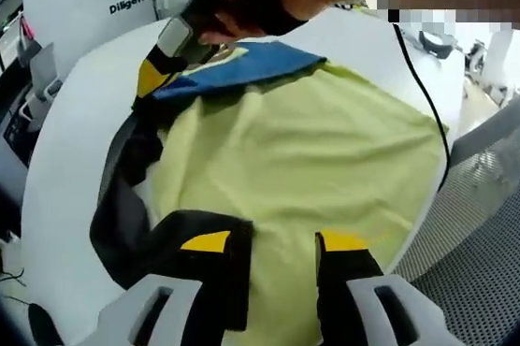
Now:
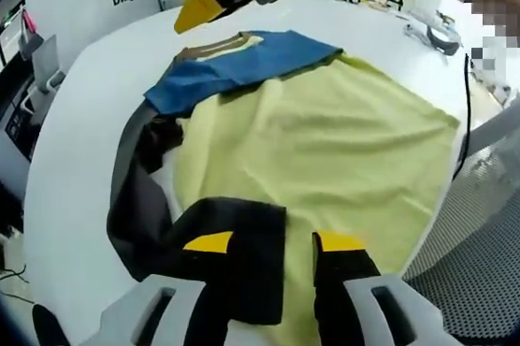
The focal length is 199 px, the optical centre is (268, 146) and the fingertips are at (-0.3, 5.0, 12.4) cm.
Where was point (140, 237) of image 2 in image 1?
[121, 246]
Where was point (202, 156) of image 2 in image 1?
[178, 170]
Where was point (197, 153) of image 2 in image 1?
[174, 167]
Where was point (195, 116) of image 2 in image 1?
[174, 130]
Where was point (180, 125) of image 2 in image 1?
[159, 139]
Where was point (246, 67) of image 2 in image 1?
[227, 79]
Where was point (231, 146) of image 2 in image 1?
[207, 160]
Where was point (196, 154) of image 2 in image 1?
[173, 168]
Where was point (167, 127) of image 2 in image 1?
[149, 142]
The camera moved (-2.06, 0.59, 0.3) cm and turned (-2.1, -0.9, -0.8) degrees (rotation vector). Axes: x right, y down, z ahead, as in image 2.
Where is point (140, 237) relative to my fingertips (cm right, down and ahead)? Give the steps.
In image 1: (121, 246)
Lens distortion: too large to triangulate
Depth ~ 9.7 cm
Right of the camera ~ -8.1 cm
Down from the camera ~ 5.7 cm
Offset = (right, down, depth) - fingertips = (-8.1, 5.7, 9.7) - (-0.3, 5.0, 12.4) = (-7.8, 0.7, -2.7) cm
Between the fingers? no
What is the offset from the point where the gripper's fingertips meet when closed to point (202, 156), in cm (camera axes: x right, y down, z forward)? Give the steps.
In image 1: (178, 170)
Lens distortion: too large to triangulate
Depth ~ 16.3 cm
Right of the camera ~ -5.7 cm
Down from the camera ~ 0.9 cm
Offset = (right, down, depth) - fingertips = (-5.7, 0.9, 16.3) - (-0.3, 5.0, 12.4) = (-5.4, -4.1, 3.9) cm
Between the fingers? no
